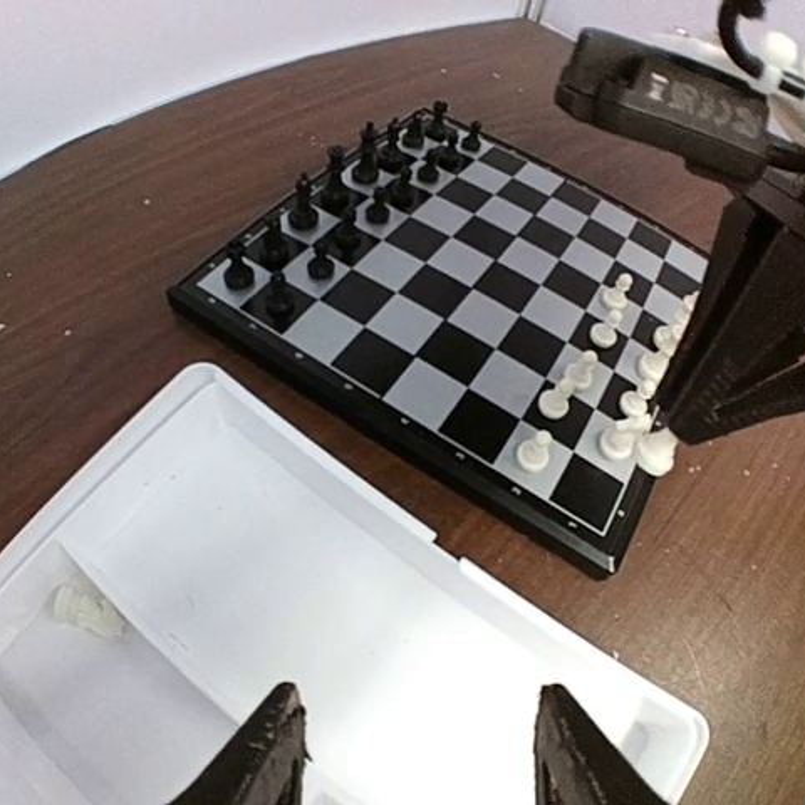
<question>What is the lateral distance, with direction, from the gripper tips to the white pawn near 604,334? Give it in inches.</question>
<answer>Right 4.1in.</answer>
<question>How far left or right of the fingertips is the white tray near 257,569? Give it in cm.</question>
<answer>Left 7.3cm.</answer>
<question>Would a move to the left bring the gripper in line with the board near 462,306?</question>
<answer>No.</answer>
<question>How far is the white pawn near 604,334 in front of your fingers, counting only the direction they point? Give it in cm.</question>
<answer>24.3cm.</answer>
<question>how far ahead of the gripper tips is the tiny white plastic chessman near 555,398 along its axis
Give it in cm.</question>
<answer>19.8cm.</answer>
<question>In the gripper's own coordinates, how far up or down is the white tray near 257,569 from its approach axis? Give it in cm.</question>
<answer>Down 7.3cm.</answer>
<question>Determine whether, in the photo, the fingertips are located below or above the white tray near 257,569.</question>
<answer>Below.</answer>
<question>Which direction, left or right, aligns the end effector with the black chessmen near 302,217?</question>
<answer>Left.</answer>
